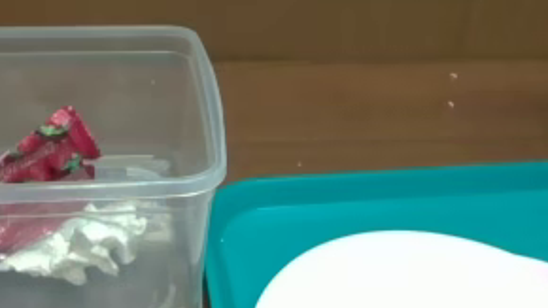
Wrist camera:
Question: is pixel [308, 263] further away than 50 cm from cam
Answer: no

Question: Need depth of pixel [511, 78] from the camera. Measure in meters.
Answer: I'd say 0.633 m.

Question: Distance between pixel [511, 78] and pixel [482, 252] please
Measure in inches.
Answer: About 12.9 in apart.

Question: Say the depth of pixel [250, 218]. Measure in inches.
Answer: Its depth is about 15.7 in.

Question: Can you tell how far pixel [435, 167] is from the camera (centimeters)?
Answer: It's 44.1 cm away.

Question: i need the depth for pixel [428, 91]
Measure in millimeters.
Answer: Pixel [428, 91] sits about 594 mm away.

